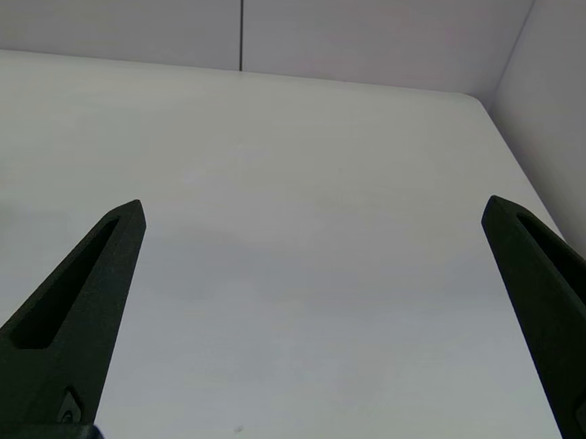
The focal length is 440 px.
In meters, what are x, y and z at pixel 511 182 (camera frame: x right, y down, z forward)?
(0.243, -0.041, 0.500)

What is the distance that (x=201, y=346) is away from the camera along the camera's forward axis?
29.9cm

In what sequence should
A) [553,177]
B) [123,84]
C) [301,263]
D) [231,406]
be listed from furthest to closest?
[123,84], [553,177], [301,263], [231,406]

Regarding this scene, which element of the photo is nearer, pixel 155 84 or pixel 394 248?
pixel 394 248

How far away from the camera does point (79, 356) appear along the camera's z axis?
3.12 inches

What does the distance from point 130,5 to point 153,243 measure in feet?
1.352

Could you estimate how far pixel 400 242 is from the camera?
40.3cm

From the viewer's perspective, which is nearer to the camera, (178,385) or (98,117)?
(178,385)

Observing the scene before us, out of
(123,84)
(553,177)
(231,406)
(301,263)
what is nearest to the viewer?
(231,406)

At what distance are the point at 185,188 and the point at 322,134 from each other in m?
0.196

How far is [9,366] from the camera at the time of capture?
0.069 meters

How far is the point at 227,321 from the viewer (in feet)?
1.039

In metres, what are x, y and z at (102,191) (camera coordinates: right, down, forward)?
(-0.187, -0.028, 0.421)

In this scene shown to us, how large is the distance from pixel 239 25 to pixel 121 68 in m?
0.187

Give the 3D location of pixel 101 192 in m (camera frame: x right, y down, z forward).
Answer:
(-0.187, -0.026, 0.419)

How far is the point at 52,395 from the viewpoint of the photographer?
69 mm

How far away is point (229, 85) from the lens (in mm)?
634

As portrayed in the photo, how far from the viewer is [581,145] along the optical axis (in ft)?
1.535

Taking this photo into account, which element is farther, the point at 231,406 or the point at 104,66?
the point at 104,66

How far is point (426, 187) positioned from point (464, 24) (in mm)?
285

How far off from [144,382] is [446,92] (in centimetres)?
59.9

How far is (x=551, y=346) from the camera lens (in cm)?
9.3

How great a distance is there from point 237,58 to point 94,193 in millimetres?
337
